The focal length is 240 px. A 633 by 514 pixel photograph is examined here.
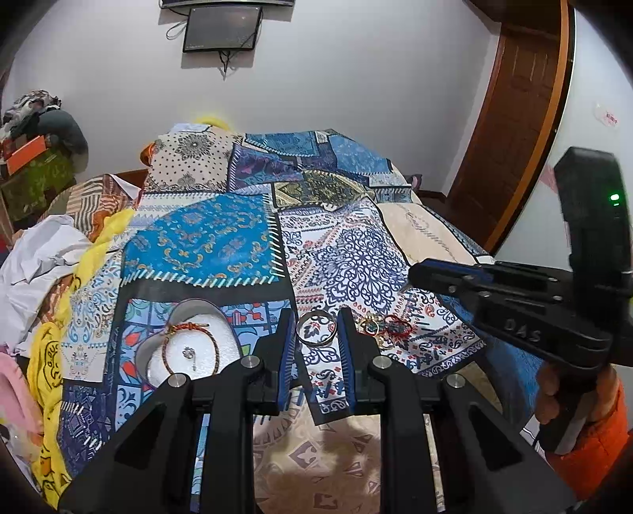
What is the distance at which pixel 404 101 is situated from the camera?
142.5cm

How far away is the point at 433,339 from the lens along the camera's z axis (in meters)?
0.20

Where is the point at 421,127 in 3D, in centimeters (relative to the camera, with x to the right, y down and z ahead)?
(82.2, -101.5, 161.1)

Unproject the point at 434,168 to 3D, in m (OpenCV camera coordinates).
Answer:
(1.074, -0.797, 1.947)

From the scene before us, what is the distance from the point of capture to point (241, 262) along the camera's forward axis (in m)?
0.30

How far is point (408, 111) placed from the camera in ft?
4.91

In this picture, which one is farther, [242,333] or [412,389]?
[242,333]

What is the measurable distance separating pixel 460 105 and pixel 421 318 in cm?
218.1

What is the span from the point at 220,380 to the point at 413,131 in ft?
6.64

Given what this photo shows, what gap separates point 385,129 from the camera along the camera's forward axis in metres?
1.57

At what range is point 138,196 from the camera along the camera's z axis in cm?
54.3

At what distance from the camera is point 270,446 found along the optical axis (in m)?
0.13

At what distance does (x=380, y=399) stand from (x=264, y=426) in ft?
0.44

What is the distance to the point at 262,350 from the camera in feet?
0.29

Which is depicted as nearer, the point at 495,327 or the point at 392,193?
the point at 495,327

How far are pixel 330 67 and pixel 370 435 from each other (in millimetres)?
1631

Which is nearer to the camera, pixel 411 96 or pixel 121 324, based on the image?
pixel 121 324

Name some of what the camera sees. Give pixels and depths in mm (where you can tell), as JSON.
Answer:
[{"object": "bedspread", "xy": [356, 257], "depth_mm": 274}, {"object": "wall screen", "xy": [222, 28]}, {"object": "silver bangle", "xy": [315, 333]}, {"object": "wooden door", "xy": [514, 118]}, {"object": "heart-shaped purple jewelry box", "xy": [190, 348], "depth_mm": 180}]
